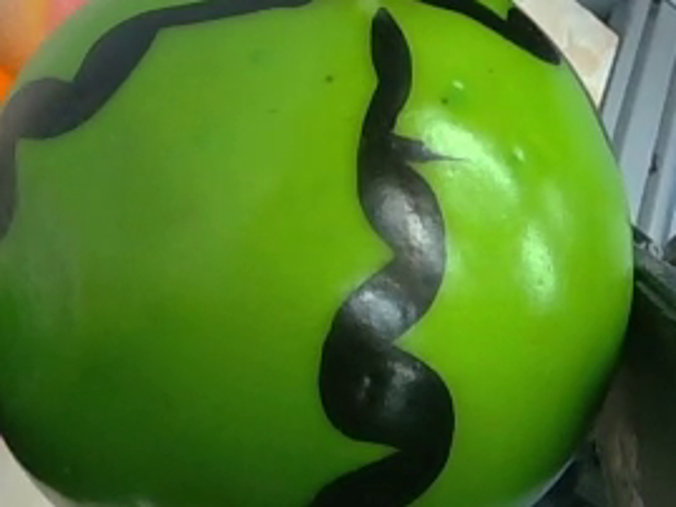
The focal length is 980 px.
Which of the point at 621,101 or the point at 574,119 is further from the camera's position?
the point at 621,101

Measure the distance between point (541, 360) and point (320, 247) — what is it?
26mm

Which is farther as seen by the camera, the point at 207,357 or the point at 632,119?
the point at 632,119

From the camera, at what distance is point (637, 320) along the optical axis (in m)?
0.12

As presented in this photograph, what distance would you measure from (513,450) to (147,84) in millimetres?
51

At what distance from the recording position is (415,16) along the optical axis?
0.322 feet

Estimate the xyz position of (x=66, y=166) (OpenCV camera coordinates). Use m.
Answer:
(-0.027, -0.009, 0.095)

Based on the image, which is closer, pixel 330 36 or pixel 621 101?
pixel 330 36

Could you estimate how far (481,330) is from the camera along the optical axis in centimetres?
9.4

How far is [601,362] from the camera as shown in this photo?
0.11m

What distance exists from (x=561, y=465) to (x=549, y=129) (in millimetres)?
36

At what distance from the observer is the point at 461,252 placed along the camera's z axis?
0.09 m

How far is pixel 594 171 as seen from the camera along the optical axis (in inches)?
4.12

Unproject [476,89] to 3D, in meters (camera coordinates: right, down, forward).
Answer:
(0.014, -0.016, 0.097)

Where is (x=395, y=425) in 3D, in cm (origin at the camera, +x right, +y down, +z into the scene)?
(0.5, 1.6, 9.3)

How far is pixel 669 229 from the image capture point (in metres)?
0.58

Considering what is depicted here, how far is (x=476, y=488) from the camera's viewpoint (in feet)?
0.33

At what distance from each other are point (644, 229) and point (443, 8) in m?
0.49

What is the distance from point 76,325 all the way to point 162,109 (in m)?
0.02

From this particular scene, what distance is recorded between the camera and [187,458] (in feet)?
0.31
